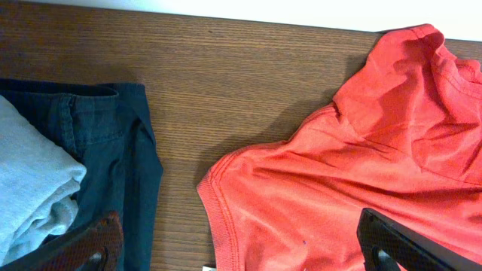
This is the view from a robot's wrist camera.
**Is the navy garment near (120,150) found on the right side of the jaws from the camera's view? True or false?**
false

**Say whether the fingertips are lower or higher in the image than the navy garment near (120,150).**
The fingertips are lower in the image.

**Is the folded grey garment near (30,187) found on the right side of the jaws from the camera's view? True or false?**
false

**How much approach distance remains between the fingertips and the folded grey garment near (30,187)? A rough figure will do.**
Still 0.05 metres.

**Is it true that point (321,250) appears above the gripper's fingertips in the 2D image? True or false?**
False.

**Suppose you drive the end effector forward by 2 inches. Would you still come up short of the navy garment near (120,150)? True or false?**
true

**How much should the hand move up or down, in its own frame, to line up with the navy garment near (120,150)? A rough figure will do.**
Go 0.03 metres down.

